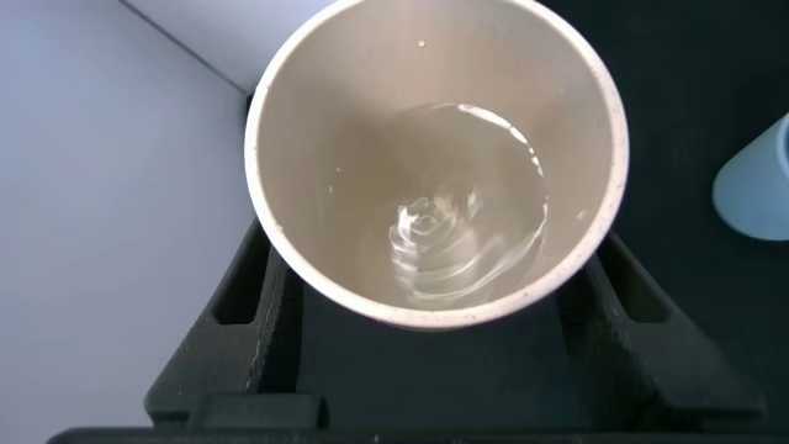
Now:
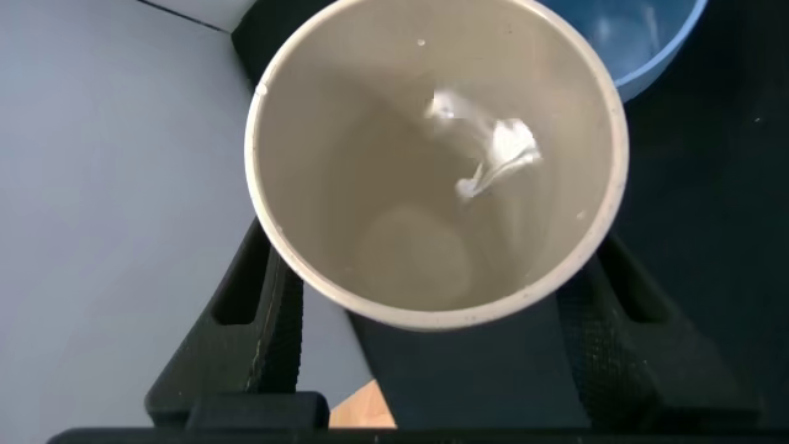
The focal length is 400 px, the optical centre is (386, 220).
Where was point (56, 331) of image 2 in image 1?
[36, 310]
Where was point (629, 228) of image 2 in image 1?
[521, 341]
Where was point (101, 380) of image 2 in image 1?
[60, 366]
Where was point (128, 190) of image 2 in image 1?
[130, 203]
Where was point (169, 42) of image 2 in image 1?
[196, 87]
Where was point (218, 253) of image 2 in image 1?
[187, 278]
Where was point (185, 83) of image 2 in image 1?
[200, 124]
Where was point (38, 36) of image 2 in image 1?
[99, 56]
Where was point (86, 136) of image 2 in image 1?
[111, 147]
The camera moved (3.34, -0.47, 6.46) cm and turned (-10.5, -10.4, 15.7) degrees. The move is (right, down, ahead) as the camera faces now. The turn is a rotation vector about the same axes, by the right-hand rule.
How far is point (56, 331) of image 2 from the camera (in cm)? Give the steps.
In image 1: (36, 310)
Lens distortion: small
Without the rotation = (36, 310) rotated by (10.5, 10.4, -15.7) degrees = (178, 298)
Shift in x = 178 - 56 = 122 px
Pixels from centre = 178 - 386 = -208 px
Depth = (focal length * move right - pixels from centre * move ahead) / shift = (400 * 3.34 - (-208) * 6.46) / 122 = (1336 - (-1343.68)) / 122 = 2679.68 / 122 = 22.0 cm
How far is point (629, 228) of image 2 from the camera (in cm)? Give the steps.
In image 1: (521, 341)
Lens distortion: small
Without the rotation = (521, 341) rotated by (10.5, 10.4, -15.7) degrees = (622, 219)
Shift in y = 219 - 228 = -9 px, too small to triangulate
Depth by eye ≈ 24.2 cm
